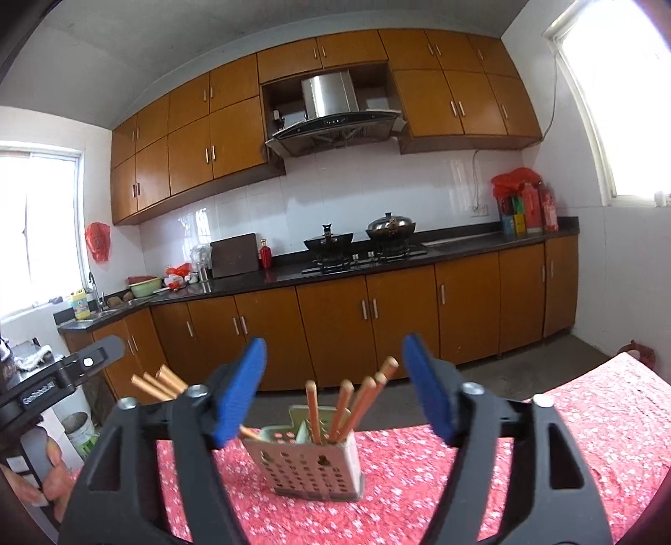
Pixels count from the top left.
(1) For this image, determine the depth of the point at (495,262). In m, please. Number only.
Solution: 1.27
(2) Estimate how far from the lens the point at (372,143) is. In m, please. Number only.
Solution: 1.77
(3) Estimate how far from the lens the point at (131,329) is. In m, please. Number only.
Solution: 1.30
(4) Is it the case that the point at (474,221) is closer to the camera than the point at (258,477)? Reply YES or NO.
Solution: NO
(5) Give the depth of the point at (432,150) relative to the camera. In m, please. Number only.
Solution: 1.69
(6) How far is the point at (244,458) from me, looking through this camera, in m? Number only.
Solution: 0.35
